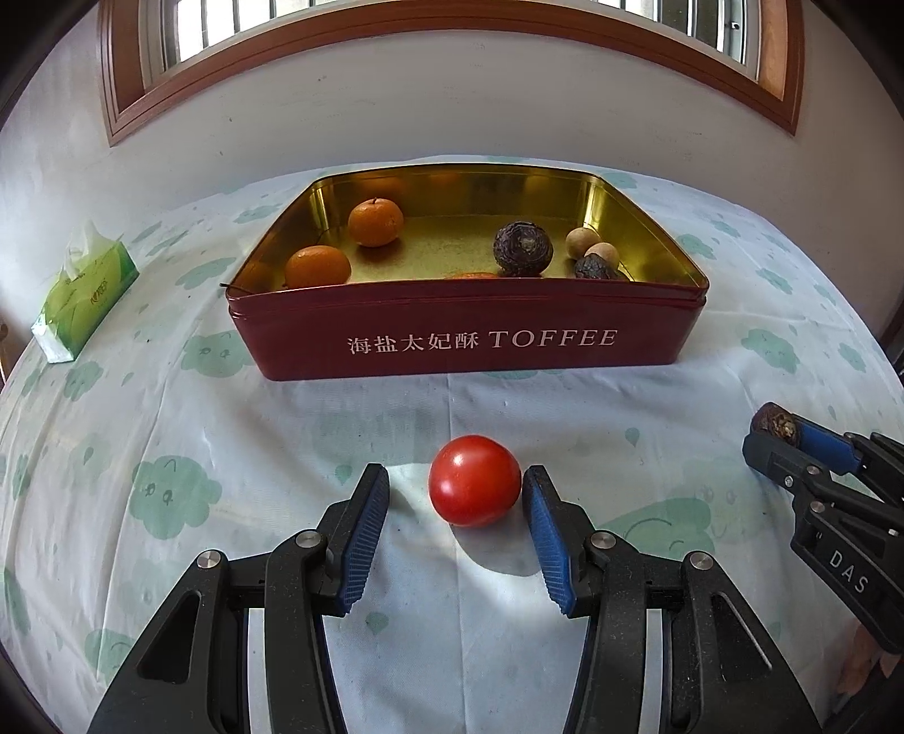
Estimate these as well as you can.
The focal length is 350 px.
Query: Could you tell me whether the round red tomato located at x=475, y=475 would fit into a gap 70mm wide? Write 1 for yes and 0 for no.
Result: 1
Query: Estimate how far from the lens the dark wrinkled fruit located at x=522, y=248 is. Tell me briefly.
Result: Depth: 199mm.
